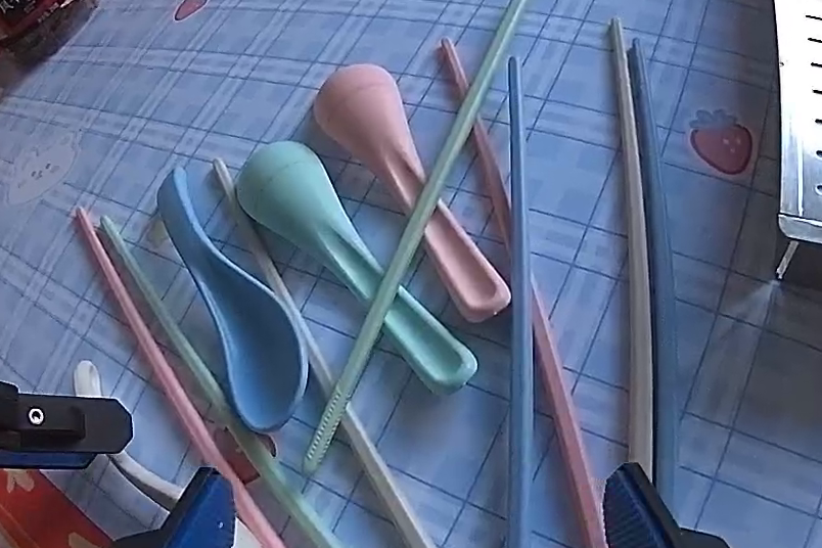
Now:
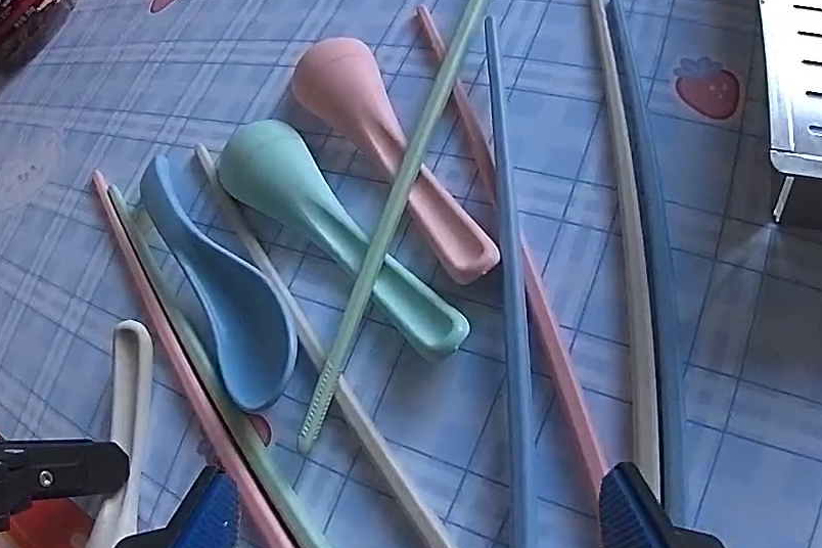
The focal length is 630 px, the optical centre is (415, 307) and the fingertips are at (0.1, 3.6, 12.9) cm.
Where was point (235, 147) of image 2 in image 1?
[255, 167]
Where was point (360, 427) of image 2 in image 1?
[363, 453]
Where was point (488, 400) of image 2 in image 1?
[490, 436]
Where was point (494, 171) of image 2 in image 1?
[509, 210]
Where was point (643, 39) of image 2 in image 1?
[662, 88]
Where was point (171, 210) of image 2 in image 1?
[187, 223]
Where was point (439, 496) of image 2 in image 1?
[437, 524]
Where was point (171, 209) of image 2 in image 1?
[187, 222]
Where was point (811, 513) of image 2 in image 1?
out of view
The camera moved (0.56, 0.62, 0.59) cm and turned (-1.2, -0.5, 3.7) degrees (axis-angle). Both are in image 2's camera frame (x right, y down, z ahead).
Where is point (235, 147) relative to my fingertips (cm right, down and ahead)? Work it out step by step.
In image 1: (255, 167)
Lens distortion: too large to triangulate
Depth by eye ≈ 23.9 cm
Right of the camera ≈ -7.2 cm
Down from the camera ≈ -6.4 cm
Offset = (right, down, depth) − fingertips = (-7.2, -6.4, 23.9) − (0.1, 3.6, 12.9) = (-7.3, -10.0, 11.0) cm
Is that point where the fingertips would close? no
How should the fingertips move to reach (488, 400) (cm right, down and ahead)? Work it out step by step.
In image 1: (490, 436)
Lens distortion: small
With the camera's turn undone = (490, 436) rotated by (1.2, 0.5, -3.7) degrees = (503, 417)
Parallax in y = 417 − 400 = 17 px
Pixels from centre = 417 − 307 = 110 px
Depth = (focal length × move down − pixels from centre × move ahead) ÷ parallax = (630 × 0.62 − 110 × 0.59) ÷ 17 = (390.6 − 64.9) ÷ 17 = 325.7 ÷ 17 = 19.2 cm
Right of the camera = (x − centre x) × depth ÷ focal length = (488 − 415) × 19.2 ÷ 630 = 2.2 cm
Down from the camera = (y − centre y) × depth ÷ focal length = (400 − 307) × 19.2 ÷ 630 = 2.8 cm
Offset = (right, down, depth) − fingertips = (2.2, 2.8, 19.2) − (0.1, 3.6, 12.9) = (2.1, -0.8, 6.3) cm
Is that point where the fingertips would close? no
